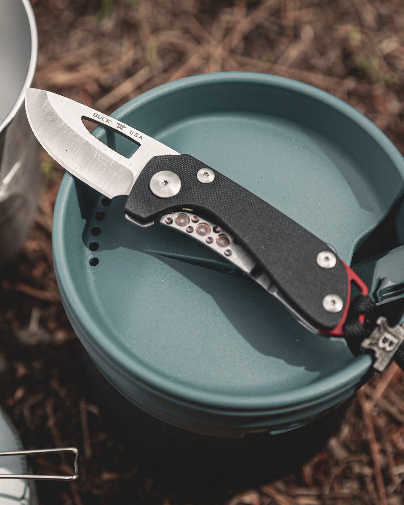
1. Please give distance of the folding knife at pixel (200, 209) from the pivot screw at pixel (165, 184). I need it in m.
I'd say 0.014 meters.
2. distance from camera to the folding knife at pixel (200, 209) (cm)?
Estimated at 26.1 centimeters.
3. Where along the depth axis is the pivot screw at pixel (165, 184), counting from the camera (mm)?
262 millimeters or so.
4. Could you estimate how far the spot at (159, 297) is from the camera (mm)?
Approximately 269 millimeters.
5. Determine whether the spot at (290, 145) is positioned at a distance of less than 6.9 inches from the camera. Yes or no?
No
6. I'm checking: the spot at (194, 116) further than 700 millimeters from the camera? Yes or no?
No
